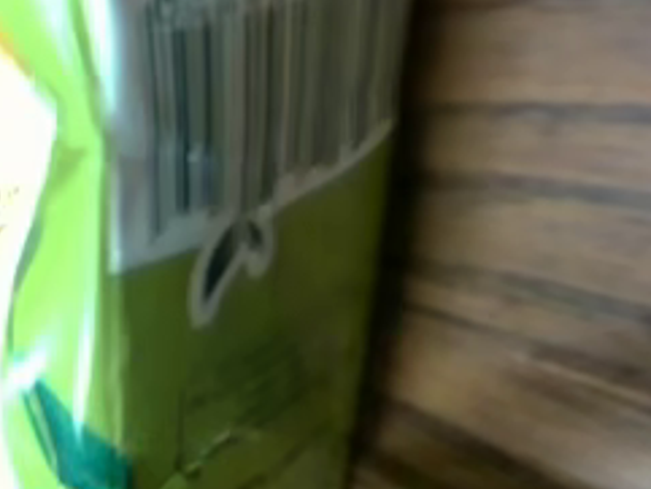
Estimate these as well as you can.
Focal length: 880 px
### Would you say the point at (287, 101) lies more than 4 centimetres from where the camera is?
yep

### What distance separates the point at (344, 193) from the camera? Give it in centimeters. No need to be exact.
Looks like 8 centimetres.

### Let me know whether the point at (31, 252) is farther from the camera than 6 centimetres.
yep

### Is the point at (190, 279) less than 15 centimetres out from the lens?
yep

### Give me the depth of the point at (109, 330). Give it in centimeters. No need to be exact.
It's roughly 7 centimetres from the lens.

